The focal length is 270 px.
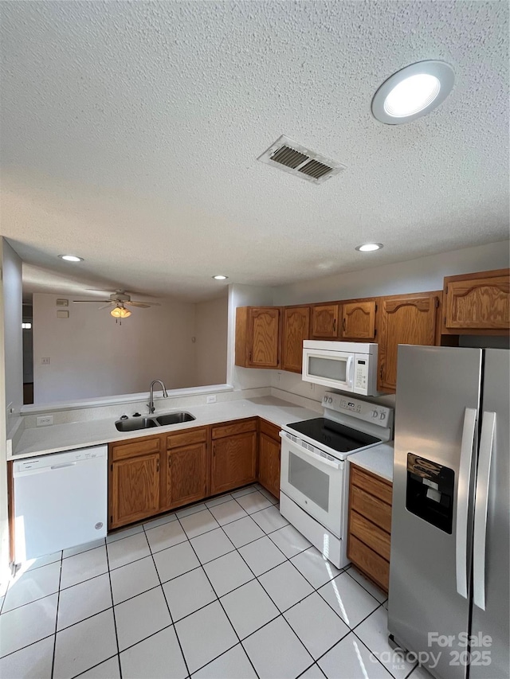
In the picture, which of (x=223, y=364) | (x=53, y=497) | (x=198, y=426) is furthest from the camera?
(x=223, y=364)

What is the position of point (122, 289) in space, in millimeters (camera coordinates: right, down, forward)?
(-2020, -764, 4137)

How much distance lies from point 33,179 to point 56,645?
236cm

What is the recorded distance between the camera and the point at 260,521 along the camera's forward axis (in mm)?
2455

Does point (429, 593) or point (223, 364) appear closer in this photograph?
point (429, 593)

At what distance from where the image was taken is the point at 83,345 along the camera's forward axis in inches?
199

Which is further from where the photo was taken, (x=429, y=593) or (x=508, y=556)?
(x=429, y=593)

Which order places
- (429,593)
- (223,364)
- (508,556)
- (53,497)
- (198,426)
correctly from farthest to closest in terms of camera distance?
1. (223,364)
2. (198,426)
3. (53,497)
4. (429,593)
5. (508,556)

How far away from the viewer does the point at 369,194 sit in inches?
47.6

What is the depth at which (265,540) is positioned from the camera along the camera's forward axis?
2244mm

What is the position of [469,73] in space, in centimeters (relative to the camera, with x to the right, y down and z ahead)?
(50, -62, 64)

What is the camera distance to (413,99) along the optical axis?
28.5 inches

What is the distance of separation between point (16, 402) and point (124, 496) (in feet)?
3.80

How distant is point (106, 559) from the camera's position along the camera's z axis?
2035mm

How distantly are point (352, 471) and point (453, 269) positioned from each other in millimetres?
1644

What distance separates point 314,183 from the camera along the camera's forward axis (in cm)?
113

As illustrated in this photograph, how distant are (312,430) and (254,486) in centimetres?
111

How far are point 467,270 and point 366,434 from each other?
149cm

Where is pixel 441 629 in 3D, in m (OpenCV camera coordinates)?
(0.90, 1.41, 1.32)

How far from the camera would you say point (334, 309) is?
98.4 inches

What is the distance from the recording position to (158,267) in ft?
8.73

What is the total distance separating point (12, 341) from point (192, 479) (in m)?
1.89
